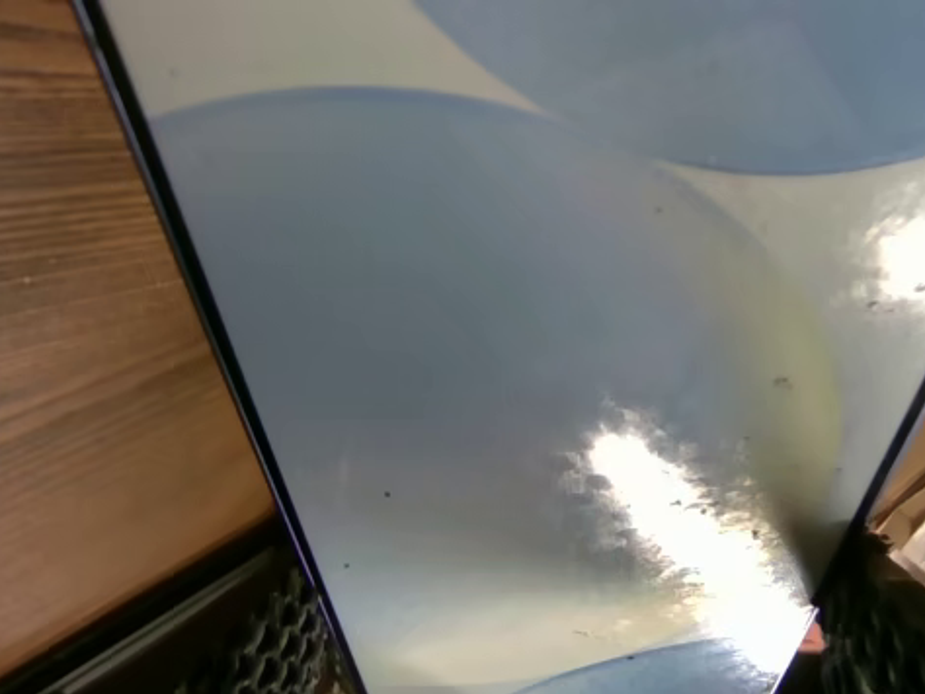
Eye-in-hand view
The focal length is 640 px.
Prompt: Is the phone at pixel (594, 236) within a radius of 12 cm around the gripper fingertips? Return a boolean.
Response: True

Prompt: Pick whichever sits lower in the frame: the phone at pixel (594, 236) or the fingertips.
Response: The fingertips

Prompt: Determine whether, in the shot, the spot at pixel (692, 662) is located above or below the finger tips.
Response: Below

